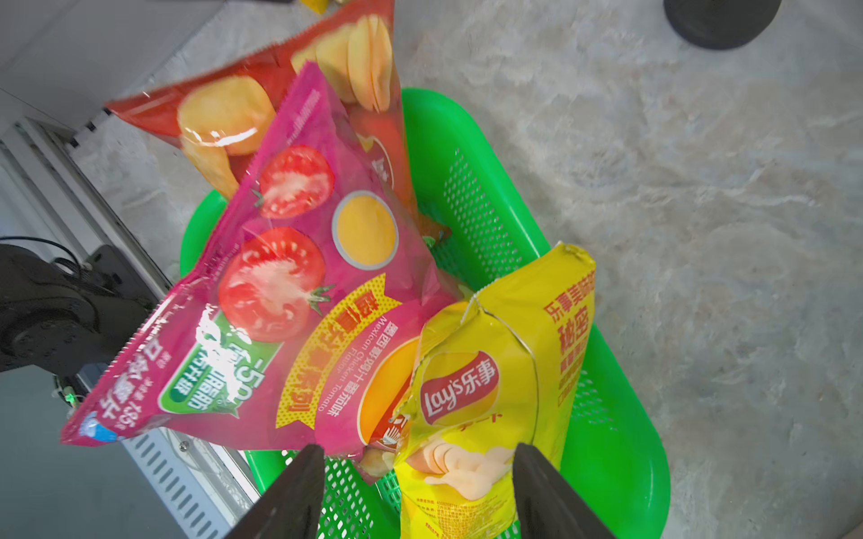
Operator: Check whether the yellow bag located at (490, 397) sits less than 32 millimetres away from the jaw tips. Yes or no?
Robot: no
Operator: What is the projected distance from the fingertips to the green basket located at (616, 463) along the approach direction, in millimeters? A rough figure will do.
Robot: 88 millimetres
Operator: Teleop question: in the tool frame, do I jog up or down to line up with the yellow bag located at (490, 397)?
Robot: down
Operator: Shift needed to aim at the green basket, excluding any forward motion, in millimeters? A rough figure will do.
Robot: 150 millimetres right, 128 millimetres down
